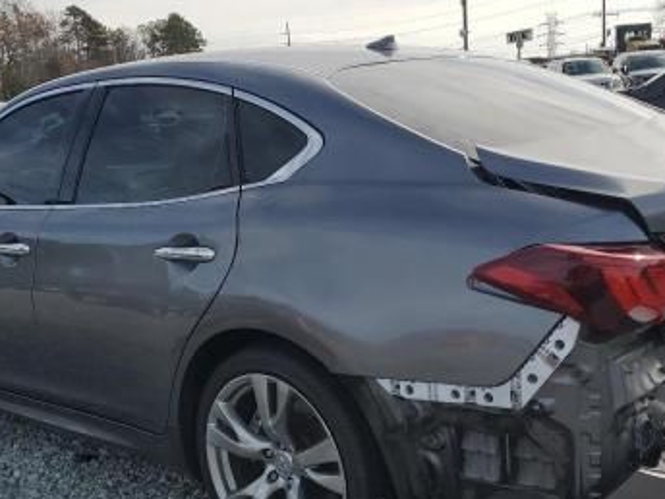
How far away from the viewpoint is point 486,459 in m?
2.38

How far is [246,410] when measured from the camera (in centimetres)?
298

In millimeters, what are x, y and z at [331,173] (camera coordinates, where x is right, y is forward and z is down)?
(-3, 2756, -217)

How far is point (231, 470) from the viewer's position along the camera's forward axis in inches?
120

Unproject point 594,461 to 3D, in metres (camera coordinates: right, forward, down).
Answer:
(0.63, 2.27, 0.51)

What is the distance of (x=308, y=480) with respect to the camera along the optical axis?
9.27ft

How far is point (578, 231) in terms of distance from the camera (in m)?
2.27

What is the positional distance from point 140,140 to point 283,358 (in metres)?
1.11

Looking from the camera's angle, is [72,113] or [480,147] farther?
[72,113]

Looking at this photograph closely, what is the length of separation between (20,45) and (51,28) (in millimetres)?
2855

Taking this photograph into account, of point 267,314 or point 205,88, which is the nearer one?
point 267,314

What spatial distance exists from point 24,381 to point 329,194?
175 cm

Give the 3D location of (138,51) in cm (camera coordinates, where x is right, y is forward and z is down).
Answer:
(-1388, 6920, -1407)

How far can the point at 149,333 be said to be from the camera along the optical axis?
3.13 meters

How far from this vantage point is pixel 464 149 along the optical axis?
8.53 feet

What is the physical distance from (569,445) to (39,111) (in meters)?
2.60

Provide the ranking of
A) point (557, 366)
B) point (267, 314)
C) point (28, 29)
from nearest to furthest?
1. point (557, 366)
2. point (267, 314)
3. point (28, 29)

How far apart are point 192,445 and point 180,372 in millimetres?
272

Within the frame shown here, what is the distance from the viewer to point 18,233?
12.1 ft

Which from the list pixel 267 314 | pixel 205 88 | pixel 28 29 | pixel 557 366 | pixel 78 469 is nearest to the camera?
pixel 557 366

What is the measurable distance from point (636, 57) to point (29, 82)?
150 ft

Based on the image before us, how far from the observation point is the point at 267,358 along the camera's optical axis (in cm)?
280

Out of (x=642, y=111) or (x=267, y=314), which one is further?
(x=642, y=111)
